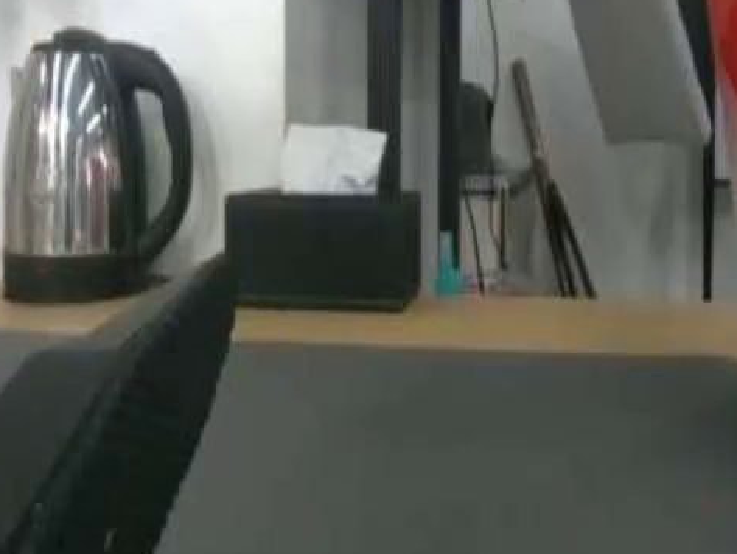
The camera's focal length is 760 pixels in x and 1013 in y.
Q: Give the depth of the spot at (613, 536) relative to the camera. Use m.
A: 0.35
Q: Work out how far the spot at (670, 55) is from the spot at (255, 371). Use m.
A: 1.39
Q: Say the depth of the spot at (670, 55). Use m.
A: 1.68
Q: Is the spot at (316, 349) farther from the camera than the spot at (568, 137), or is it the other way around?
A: spot at (568, 137)
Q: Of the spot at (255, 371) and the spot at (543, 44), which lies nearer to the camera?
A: spot at (255, 371)
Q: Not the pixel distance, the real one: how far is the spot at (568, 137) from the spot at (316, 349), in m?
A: 3.15
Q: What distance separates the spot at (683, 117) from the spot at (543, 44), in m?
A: 1.66
